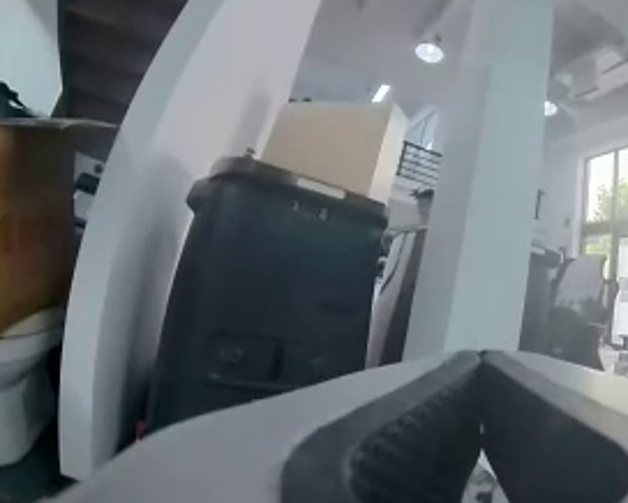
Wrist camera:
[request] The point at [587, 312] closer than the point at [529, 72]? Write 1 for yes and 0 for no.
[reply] 0
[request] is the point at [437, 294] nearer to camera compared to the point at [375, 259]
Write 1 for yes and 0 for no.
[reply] 1
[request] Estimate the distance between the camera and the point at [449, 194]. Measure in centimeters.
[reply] 85.9
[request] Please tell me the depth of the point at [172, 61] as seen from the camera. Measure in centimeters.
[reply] 89.8
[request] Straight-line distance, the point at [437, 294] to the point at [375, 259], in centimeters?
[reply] 27.7
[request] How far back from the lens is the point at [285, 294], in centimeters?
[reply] 96.4
